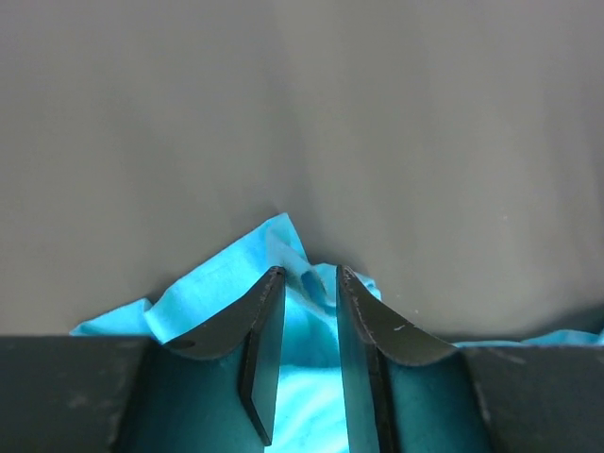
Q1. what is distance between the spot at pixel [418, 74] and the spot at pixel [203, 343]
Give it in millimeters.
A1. 175

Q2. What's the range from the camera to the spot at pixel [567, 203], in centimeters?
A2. 22

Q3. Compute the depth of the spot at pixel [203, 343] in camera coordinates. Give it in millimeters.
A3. 74

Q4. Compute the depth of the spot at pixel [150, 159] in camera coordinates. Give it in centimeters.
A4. 18

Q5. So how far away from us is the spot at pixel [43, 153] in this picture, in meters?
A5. 0.17

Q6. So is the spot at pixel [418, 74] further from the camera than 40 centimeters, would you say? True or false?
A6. False.

